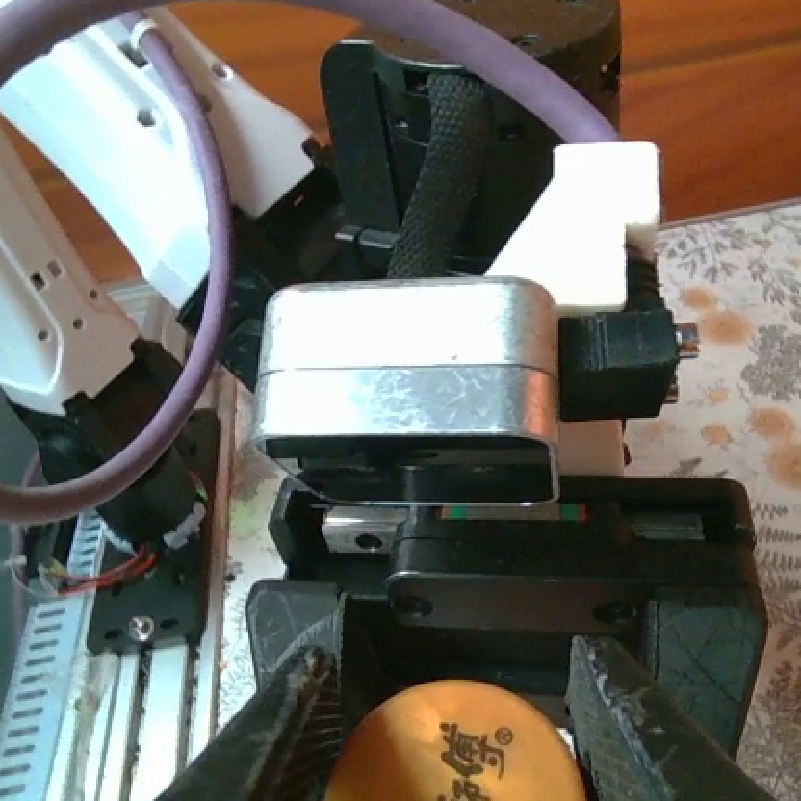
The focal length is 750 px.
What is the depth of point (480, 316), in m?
0.098
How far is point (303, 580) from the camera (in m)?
0.155
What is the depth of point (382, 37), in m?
0.168
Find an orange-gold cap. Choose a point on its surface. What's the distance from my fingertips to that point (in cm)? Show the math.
Where the fingertips would meet: at (453, 679), depth ≈ 9.6 cm
Orange-gold cap: at (455, 786), depth ≈ 7.8 cm
Ahead = object depth - fingertip depth = 7.8 - 9.6 = -1.8 cm
Right of the fingertips ≈ 0.0 cm
Down from the fingertips ≈ 0.6 cm
Straight-line distance = sqrt(ahead^2 + right^2 + down^2) = sqrt((-1.8)^2 + 0.0^2 + 0.6^2) = 1.9 cm
